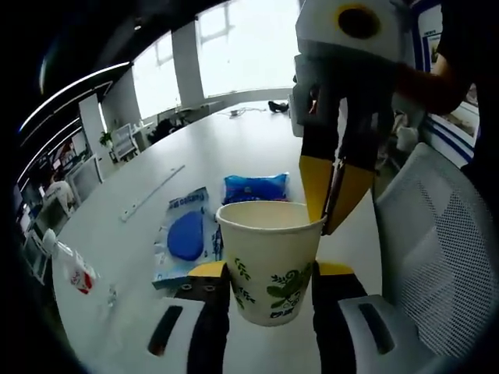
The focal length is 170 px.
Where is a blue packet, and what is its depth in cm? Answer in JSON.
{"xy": [242, 188], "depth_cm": 33.6}
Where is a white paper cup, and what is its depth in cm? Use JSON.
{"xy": [270, 239], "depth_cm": 7.4}
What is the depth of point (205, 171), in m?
0.469
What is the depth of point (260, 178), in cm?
33.7
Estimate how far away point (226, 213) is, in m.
0.108
